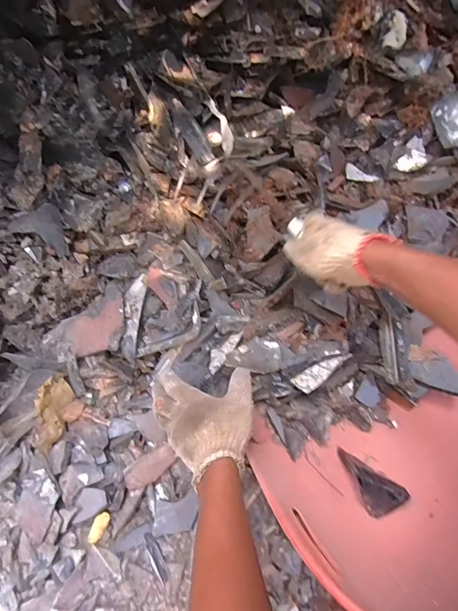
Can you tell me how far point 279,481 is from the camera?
494mm

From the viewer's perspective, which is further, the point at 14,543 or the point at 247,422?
the point at 14,543

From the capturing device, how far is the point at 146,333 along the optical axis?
625 mm

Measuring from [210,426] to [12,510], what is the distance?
1.106 ft

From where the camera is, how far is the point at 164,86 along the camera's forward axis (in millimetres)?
682

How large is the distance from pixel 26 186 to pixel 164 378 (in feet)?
1.147

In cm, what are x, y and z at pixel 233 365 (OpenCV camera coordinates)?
(0.7, 8.9, 56.6)

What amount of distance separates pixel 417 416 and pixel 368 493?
0.154m

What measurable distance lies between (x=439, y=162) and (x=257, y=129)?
0.340m

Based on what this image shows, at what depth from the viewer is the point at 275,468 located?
1.664 feet

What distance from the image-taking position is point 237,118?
746 mm

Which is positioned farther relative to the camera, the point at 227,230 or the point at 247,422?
the point at 227,230

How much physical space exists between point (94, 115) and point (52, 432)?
482mm

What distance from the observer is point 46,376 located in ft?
1.928

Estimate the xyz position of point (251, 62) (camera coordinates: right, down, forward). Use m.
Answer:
(0.040, -0.439, 0.688)

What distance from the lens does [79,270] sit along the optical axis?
61.0 cm

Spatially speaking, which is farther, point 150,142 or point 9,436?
point 150,142

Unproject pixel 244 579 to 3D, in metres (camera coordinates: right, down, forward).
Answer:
(0.012, 0.223, 0.309)

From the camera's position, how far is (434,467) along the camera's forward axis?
547 mm

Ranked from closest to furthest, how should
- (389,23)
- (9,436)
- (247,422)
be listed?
(247,422), (9,436), (389,23)

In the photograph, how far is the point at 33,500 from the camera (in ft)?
1.759

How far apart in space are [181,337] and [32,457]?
279 mm

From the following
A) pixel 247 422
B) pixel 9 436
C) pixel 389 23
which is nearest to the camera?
pixel 247 422
